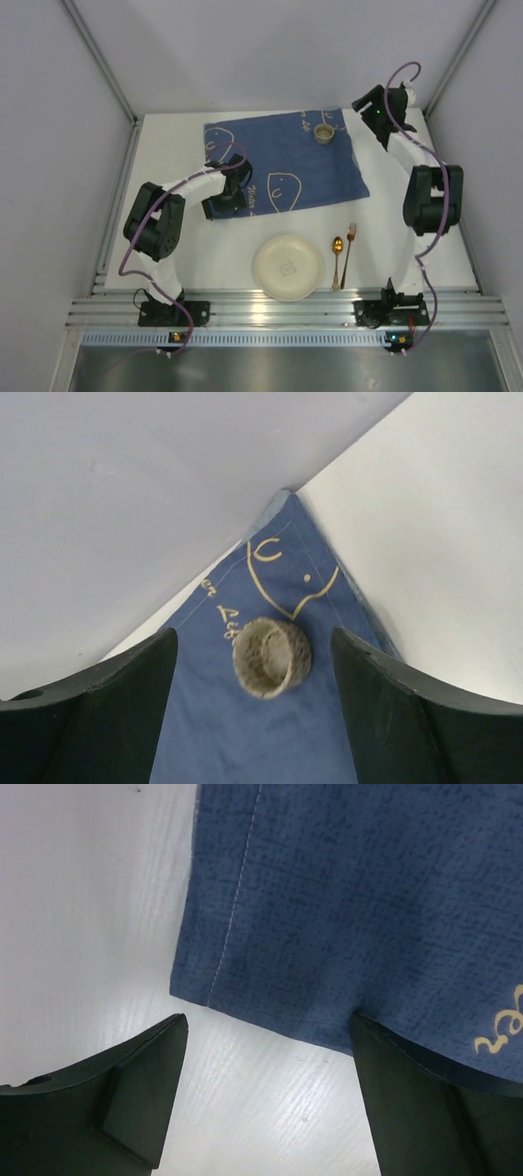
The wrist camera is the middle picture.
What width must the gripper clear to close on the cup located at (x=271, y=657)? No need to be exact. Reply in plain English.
It measures about 78 mm.
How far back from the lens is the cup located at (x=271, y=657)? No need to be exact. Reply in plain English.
Estimated at 320 mm.
